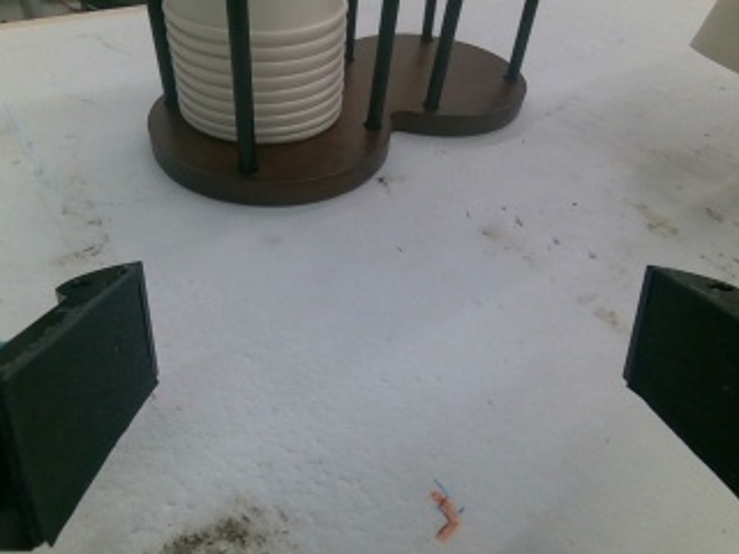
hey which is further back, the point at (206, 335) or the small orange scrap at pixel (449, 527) The point at (206, 335).
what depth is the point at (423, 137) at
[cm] 24.5 cm.
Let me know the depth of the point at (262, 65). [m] 0.181 m.
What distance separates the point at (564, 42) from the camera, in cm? 36.9 cm.
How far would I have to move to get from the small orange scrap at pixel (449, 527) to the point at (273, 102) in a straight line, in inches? 6.2 in.
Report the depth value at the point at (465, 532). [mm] 116 mm.
